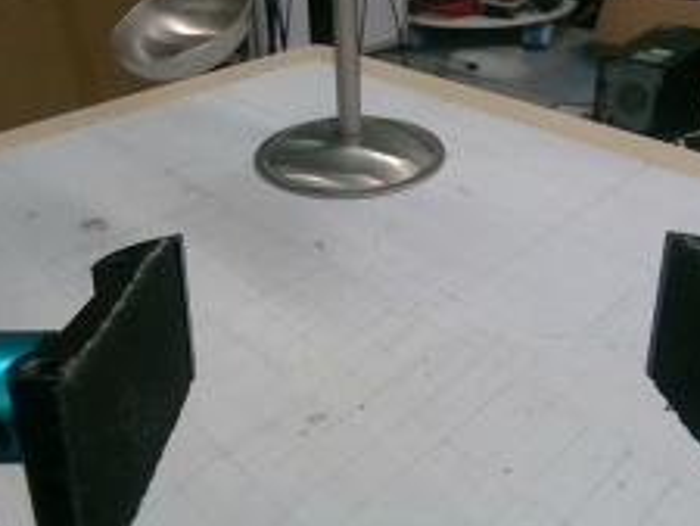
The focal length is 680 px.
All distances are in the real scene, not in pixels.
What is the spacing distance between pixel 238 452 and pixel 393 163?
0.277m

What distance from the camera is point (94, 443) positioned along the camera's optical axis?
71 millimetres

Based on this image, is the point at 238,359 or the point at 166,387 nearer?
the point at 166,387

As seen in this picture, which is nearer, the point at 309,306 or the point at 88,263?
the point at 309,306

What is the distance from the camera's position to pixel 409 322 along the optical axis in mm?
354

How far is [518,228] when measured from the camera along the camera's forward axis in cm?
42.8

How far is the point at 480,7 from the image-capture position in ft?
9.907

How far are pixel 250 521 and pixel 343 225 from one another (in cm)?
22.2

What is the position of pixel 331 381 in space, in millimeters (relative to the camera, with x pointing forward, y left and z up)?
(319, 9, -55)

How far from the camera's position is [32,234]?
44.4 centimetres

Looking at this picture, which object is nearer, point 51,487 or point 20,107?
point 51,487

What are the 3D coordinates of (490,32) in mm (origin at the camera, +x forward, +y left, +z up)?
(3104, -648, 1066)

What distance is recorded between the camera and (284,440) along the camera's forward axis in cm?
29.0

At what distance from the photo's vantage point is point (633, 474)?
268 mm

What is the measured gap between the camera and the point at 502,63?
290.6 centimetres

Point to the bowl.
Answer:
[182,26]

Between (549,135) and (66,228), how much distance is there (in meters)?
0.373

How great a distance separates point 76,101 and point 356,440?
6.219 ft
